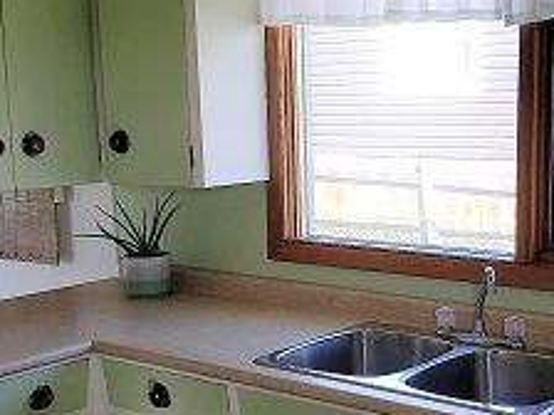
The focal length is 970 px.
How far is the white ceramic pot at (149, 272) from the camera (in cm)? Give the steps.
Opposite edges: (120, 275), (172, 275)
Real size ~ 16.7 cm
Size in the image = 172 - 120 = 52 px
Depth = focal length * real size / size in the image = 970 * 16.7 / 52 = 311.5 cm
